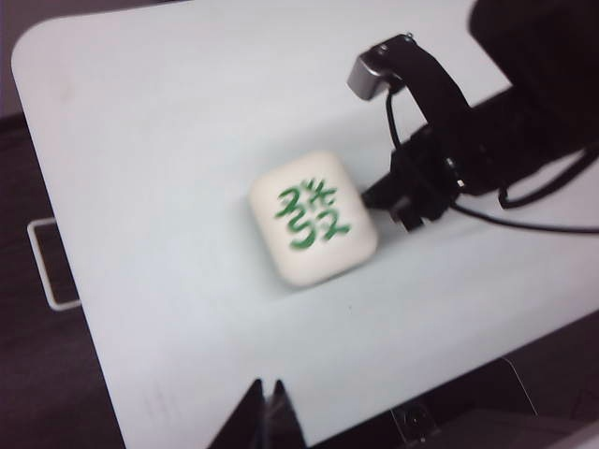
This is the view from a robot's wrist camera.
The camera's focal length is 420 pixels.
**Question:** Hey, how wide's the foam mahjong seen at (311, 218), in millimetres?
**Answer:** 87

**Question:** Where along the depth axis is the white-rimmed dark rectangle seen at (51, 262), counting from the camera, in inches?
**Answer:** 15.5

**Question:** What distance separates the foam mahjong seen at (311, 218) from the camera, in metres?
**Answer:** 0.334

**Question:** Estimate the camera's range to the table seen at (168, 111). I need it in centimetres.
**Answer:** 41.2

